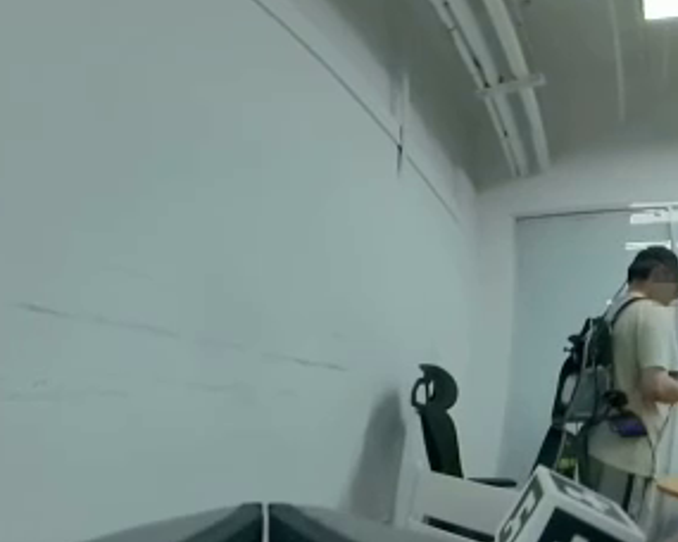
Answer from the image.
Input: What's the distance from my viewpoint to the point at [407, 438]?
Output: 5.5 ft
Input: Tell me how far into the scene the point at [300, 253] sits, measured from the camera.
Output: 3.6 ft
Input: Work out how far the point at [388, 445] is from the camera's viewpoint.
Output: 4.9 ft
